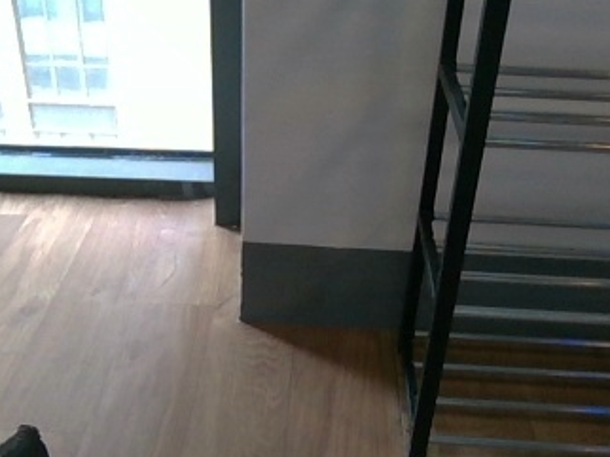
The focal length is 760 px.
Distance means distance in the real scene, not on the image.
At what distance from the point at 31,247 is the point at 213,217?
0.290 meters

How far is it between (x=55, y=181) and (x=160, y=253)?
12.56 inches

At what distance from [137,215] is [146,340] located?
14.85 inches

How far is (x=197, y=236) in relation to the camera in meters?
1.184

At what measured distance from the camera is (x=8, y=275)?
1.047 metres

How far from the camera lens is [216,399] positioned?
2.668 feet

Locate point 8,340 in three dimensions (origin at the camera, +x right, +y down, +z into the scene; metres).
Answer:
(-0.362, 0.136, 0.904)

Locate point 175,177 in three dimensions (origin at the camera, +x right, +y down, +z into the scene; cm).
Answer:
(-22.7, -8.8, 132.7)

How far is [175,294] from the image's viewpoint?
1.015m

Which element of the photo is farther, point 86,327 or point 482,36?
point 86,327

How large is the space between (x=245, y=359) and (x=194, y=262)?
257 mm

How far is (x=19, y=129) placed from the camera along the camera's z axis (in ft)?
4.654

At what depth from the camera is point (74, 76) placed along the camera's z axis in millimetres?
1370

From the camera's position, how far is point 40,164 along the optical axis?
137.0 cm

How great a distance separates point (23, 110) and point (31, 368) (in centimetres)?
69.7

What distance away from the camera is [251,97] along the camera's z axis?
32.09 inches

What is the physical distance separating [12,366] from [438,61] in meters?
0.577

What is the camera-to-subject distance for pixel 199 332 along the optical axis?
0.933m

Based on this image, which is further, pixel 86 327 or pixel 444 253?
pixel 86 327

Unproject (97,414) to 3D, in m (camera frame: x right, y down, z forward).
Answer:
(-0.221, 0.197, 0.784)
